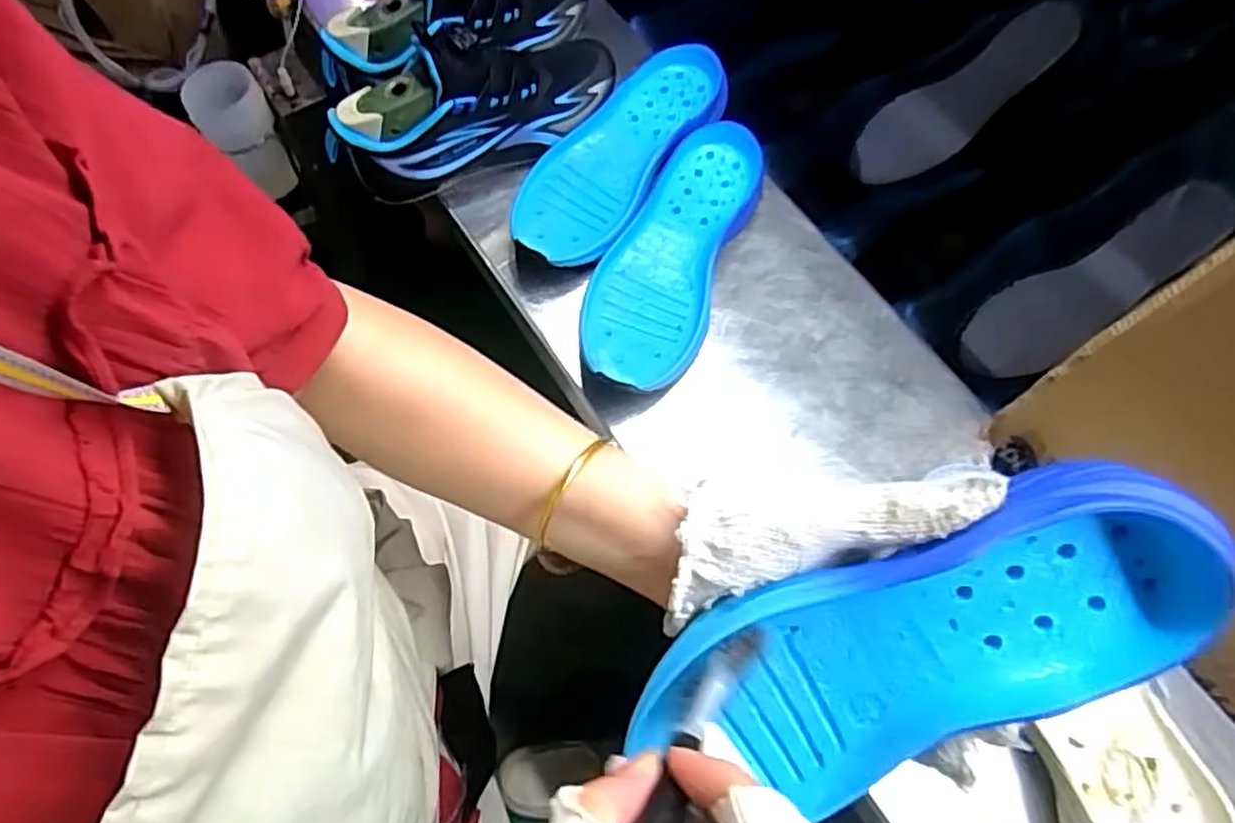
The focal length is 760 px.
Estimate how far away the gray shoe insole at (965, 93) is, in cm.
66.2
